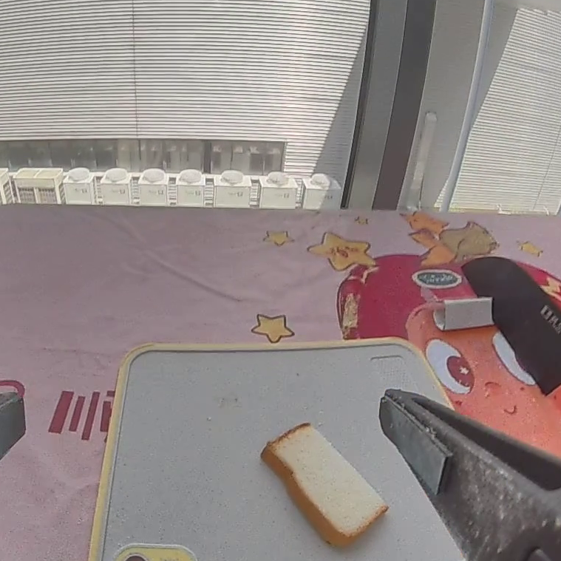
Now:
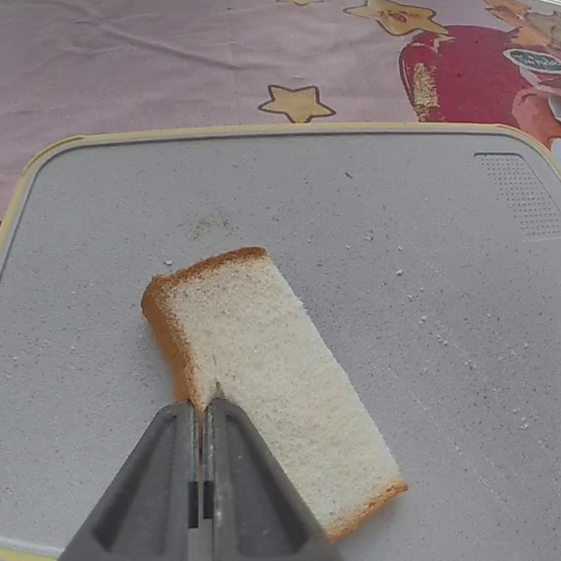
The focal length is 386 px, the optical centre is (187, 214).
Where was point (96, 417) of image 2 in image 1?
[182, 487]
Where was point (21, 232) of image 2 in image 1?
[128, 397]
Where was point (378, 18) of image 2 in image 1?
[329, 255]
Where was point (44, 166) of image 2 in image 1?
[133, 360]
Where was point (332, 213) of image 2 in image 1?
[289, 395]
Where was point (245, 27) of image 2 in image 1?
[243, 265]
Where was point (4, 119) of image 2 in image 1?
[96, 321]
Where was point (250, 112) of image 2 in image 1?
[246, 333]
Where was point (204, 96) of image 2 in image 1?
[220, 320]
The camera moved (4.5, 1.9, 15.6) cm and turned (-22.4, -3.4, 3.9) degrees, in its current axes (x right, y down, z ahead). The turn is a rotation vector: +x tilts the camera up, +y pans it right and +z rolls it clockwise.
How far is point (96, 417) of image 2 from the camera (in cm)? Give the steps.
Match in image 1: (182, 487)
Lens distortion: too large to triangulate
Estimated depth ~ 9.9 cm
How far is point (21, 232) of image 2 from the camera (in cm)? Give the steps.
Match in image 1: (128, 397)
Lens distortion: too large to triangulate
Estimated depth ~ 14.6 cm
